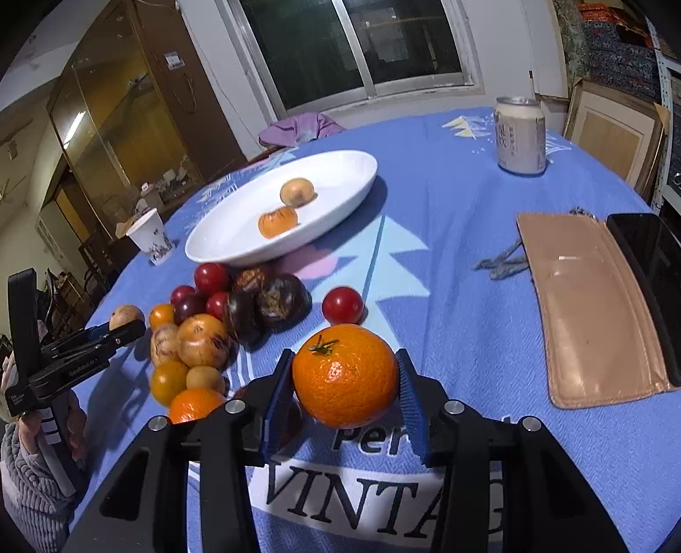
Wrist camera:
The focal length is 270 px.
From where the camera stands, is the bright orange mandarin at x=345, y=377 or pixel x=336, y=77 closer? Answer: the bright orange mandarin at x=345, y=377
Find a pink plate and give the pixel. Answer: I can't find the pink plate in this picture.
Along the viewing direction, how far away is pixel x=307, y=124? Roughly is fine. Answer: 104 centimetres
